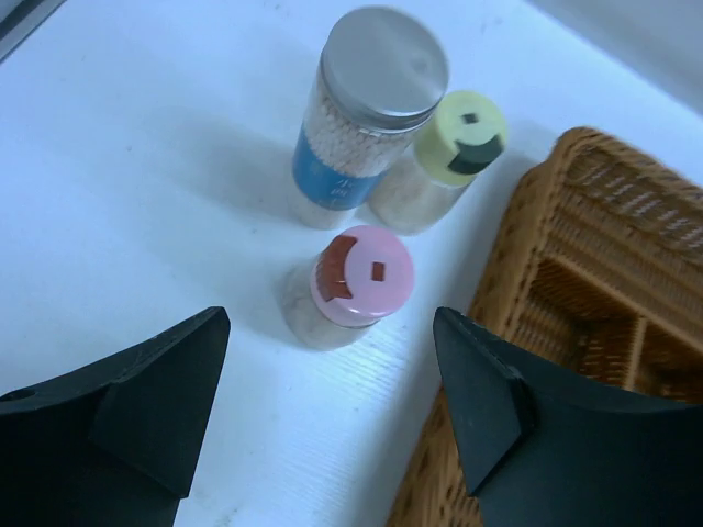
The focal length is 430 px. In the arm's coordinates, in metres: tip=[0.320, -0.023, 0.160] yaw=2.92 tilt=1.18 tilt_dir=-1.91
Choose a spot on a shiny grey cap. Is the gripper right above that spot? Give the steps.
Shiny grey cap: at (385, 70)
Where the gripper would land: (277, 355)
Gap right in the picture: about 0.024 m
Gap up in the picture: about 0.110 m
Picture right, in the arm's axes = (cos(yaw), sin(yaw)) = (cos(2.92), sin(2.92)) = (-0.976, 0.220)
Picture up, in the arm's axes = (-sin(yaw), cos(yaw)) = (-0.220, -0.976)
Move = gap right * picture right + gap up * picture up = 0.024 * (-0.976, 0.220) + 0.110 * (-0.220, -0.976) = (-0.048, -0.102) m
Goal = tip + move = (0.320, -0.023) + (-0.048, -0.102) = (0.272, -0.125) m
Distance to move = sqrt((-0.048)^2 + (-0.102)^2) = 0.113 m
Lined up (within 0.02 m)? 0.113 >= 0.02, so no
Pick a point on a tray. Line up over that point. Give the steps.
Tray: at (591, 280)
Where the gripper would land: (277, 355)
Gap right in the picture: about 0.205 m
Gap up in the picture: about 0.047 m
Picture right, in the arm's axes = (cos(yaw), sin(yaw)) = (cos(2.92), sin(2.92)) = (-0.976, 0.220)
Picture up, in the arm's axes = (-sin(yaw), cos(yaw)) = (-0.220, -0.976)
Move = gap right * picture right + gap up * picture up = 0.205 * (-0.976, 0.220) + 0.047 * (-0.220, -0.976) = (-0.210, -0.001) m
Goal = tip + move = (0.320, -0.023) + (-0.210, -0.001) = (0.110, -0.024) m
Distance to move = sqrt((-0.210)^2 + (-0.001)^2) = 0.210 m
Lined up before the move (within 0.02 m)? 0.210 >= 0.02, so no
